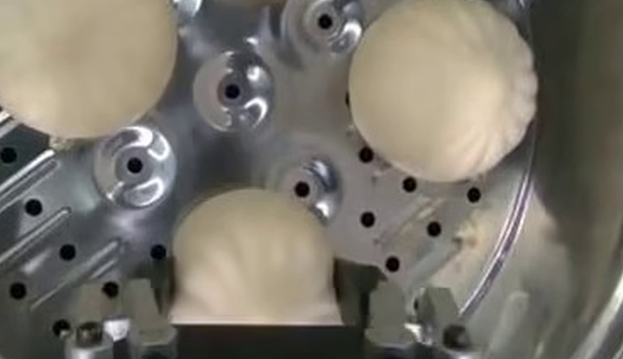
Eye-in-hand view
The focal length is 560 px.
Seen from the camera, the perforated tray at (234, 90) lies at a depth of 0.23m.
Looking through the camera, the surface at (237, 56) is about 0.22m away.
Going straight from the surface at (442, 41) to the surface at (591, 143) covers 0.06m.
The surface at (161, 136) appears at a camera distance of 0.22m.
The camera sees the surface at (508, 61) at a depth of 0.21m.
